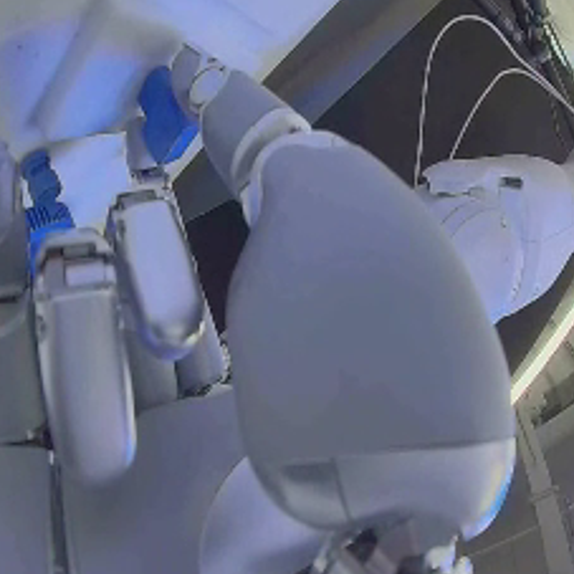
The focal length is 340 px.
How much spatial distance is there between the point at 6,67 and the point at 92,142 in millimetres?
72

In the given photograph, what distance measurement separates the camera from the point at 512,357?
1.154 meters

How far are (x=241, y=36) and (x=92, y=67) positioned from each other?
82 millimetres

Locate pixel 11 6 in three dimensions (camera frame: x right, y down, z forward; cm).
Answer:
(-6.5, -5.0, 5.0)

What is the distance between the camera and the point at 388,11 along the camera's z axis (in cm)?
30.1

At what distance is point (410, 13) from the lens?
39.8cm

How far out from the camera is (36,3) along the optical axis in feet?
0.182

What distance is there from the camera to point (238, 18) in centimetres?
12.9

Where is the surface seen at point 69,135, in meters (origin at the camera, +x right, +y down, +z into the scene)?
(-0.080, -0.042, 0.103)

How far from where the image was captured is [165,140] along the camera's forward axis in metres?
0.114

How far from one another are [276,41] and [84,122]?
0.126 metres

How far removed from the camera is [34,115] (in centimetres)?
8.8

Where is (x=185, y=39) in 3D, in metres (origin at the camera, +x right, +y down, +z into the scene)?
(-0.038, -0.075, 0.110)

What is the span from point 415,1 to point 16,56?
0.448 meters

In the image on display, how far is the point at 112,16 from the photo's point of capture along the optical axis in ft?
0.244

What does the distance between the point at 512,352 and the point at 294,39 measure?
1318 mm

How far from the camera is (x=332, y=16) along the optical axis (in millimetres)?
210
